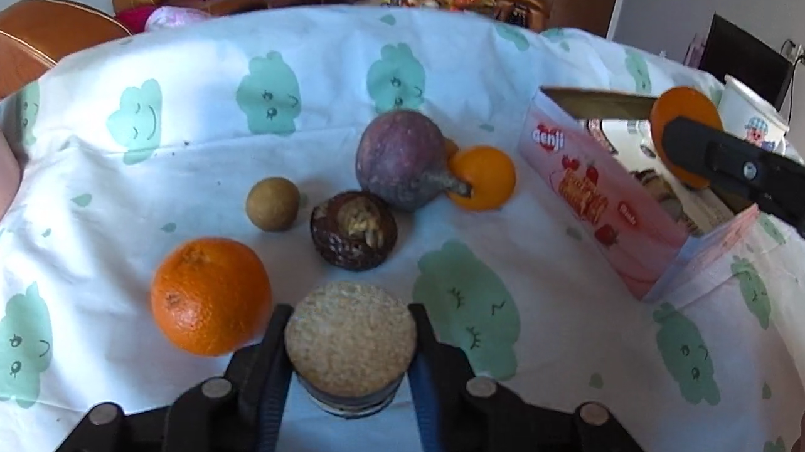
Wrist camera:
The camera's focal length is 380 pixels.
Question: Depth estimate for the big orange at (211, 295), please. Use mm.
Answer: It's about 124 mm away.

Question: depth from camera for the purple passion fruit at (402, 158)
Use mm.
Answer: That's 170 mm.

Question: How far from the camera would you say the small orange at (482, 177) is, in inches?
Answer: About 7.3 in.

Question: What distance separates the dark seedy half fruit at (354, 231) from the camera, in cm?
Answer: The depth is 16.3 cm.

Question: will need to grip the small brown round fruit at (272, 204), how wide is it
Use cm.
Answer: roughly 2.6 cm

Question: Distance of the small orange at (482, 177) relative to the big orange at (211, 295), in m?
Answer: They're about 0.139 m apart.

